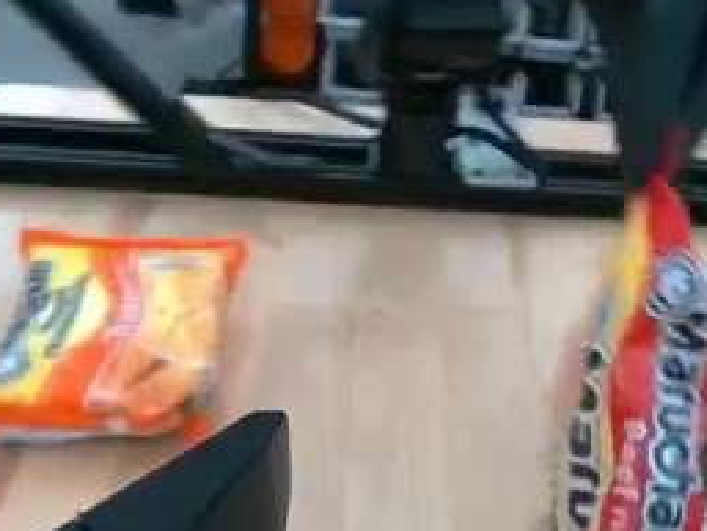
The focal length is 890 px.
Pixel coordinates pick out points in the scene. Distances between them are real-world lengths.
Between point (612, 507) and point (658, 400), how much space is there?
2.2cm

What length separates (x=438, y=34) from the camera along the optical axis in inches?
21.55

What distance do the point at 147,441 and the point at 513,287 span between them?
23.6 cm

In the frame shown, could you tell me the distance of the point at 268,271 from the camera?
53.7 centimetres

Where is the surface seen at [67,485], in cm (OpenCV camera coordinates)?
(-12.0, 9.3, 37.9)

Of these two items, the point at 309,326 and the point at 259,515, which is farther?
the point at 309,326

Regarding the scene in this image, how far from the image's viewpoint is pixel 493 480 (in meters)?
0.389

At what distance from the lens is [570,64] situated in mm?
2196

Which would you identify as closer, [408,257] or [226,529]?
[226,529]

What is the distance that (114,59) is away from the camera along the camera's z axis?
1.894 ft

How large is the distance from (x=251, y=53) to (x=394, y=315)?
2.293m

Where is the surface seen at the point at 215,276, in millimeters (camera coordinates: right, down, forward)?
(-69, 6, 456)

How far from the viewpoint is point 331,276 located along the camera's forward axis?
1.751 ft

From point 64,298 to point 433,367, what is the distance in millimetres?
186

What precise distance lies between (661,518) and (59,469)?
294 millimetres

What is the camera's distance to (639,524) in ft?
0.534

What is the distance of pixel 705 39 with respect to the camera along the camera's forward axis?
0.194 m

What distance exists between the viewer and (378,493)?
14.98 inches

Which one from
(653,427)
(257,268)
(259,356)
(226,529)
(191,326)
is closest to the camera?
(226,529)

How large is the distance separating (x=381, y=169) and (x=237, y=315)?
17.5 centimetres

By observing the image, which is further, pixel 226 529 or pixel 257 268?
pixel 257 268

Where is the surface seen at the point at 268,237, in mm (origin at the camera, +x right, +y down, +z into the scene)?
(-53, -17, 570)

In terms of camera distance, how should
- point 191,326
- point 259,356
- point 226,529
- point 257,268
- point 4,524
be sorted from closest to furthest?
point 226,529 → point 4,524 → point 191,326 → point 259,356 → point 257,268
